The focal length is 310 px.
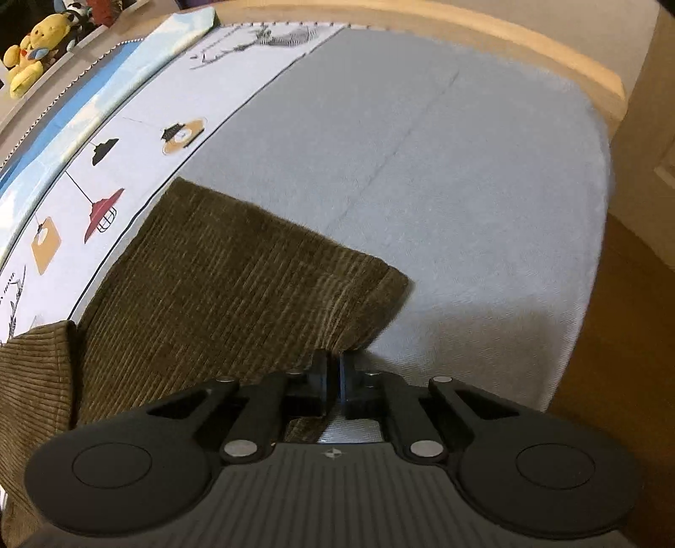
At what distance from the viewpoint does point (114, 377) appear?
6.86 inches

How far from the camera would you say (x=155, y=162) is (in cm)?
30.1

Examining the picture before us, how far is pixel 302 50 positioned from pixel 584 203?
38.3 centimetres

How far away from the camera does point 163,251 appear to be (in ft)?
0.694

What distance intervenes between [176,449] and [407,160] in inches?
9.37

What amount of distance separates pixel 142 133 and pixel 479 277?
43.5 cm

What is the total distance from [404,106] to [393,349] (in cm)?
22.3

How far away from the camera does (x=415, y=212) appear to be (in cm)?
21.1

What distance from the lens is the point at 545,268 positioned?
17.6cm

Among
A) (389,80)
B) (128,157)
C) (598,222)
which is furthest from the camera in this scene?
(128,157)

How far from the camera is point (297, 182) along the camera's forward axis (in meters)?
0.242

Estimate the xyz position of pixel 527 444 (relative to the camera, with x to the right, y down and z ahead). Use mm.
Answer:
(42, 35, 52)

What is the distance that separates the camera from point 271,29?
0.402 m

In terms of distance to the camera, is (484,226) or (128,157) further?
(128,157)

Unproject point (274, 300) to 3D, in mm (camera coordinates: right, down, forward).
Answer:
(-35, 10, 179)

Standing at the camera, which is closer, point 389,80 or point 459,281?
point 459,281

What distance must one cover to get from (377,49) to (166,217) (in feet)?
1.037

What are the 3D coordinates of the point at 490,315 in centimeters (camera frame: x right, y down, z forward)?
(9.4, 2.0, 17.4)

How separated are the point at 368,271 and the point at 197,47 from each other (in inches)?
23.22

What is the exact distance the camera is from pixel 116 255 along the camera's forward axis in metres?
0.255

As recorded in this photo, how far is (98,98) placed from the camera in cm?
47.7

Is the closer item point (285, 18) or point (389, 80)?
point (389, 80)

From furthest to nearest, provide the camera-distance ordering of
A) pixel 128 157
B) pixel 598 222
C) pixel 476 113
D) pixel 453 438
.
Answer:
pixel 128 157 > pixel 476 113 > pixel 598 222 > pixel 453 438
